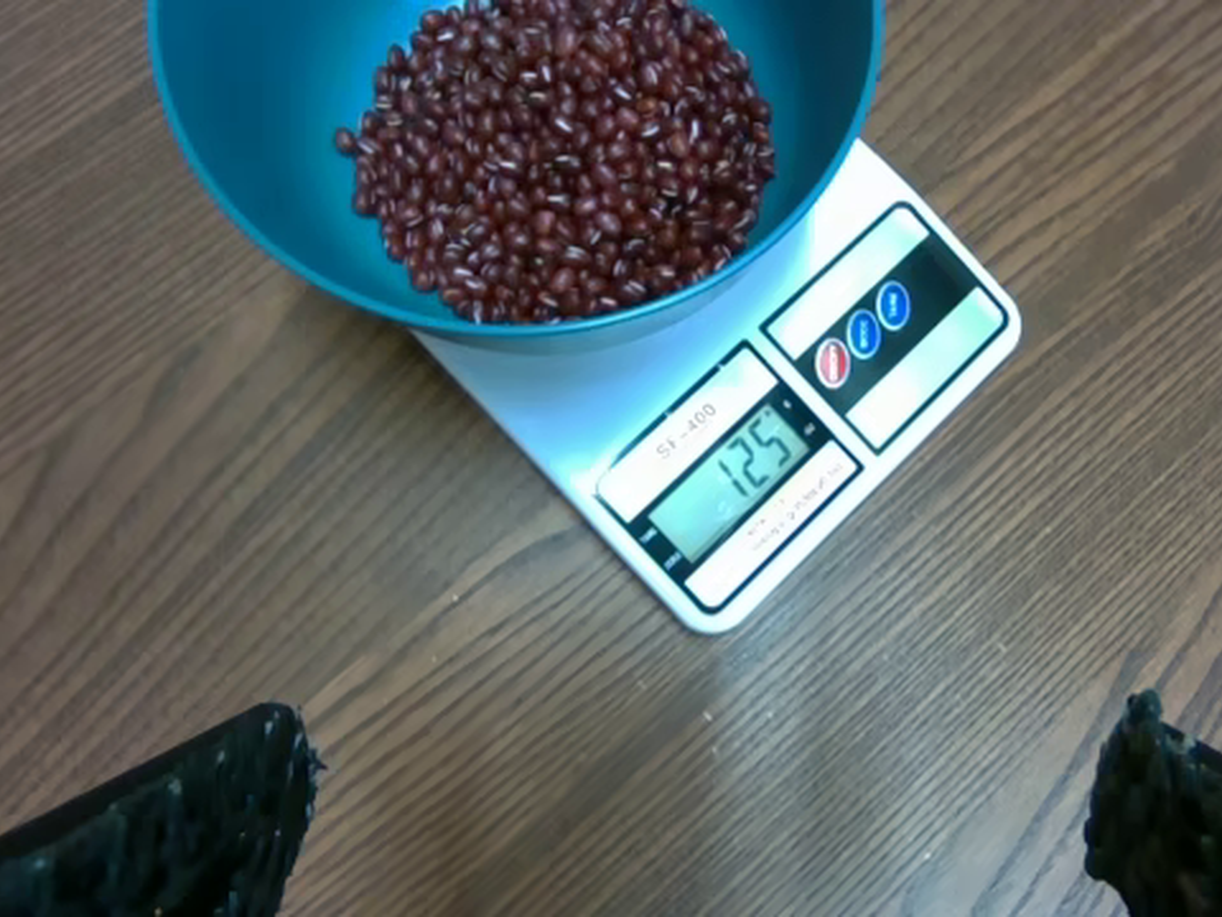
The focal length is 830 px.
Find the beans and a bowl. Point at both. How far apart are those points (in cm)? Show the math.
Beans: at (566, 138), depth ~ 23.4 cm
Bowl: at (283, 154), depth ~ 21.8 cm
Gap across the image ~ 7.3 cm
Depth gap = 23.4 - 21.8 = 1.6 cm
Total distance = sqrt(gap across the image**2 + depth gap**2) = sqrt(7.3**2 + 1.6**2) = 7.5 cm
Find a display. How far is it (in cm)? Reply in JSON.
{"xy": [739, 472], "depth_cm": 25.9}
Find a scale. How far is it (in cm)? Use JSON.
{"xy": [917, 334], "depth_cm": 27.2}
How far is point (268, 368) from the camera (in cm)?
27.3
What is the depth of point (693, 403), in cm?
25.9
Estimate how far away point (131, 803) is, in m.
0.068
